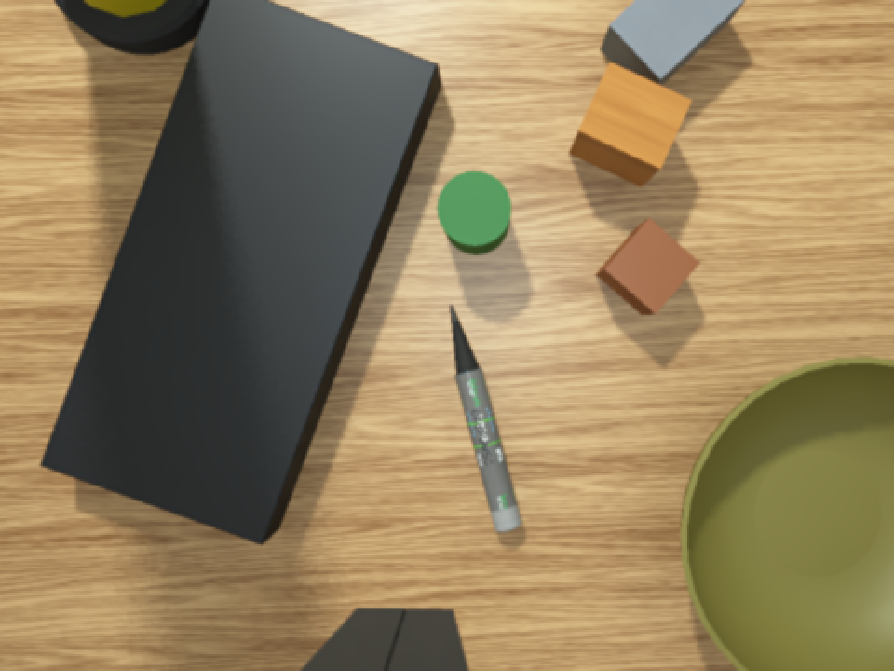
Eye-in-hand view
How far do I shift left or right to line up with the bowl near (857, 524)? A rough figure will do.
Right: 0.21 m
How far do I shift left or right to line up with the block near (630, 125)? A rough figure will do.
Right: 0.07 m
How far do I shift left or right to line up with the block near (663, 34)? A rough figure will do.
Right: 0.09 m
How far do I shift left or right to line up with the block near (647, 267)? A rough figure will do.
Right: 0.08 m
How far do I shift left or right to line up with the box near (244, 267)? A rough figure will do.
Left: 0.12 m
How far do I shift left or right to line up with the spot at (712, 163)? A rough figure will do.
Right: 0.13 m
